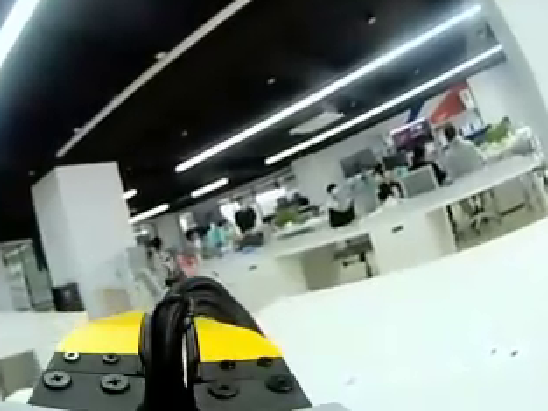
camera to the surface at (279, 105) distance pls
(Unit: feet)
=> 15.9
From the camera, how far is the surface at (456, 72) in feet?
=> 15.3
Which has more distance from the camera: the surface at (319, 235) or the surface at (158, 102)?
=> surface at (158, 102)
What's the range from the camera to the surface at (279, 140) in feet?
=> 16.0
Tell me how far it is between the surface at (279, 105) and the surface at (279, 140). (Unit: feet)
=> 1.5
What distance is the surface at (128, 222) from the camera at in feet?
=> 15.5
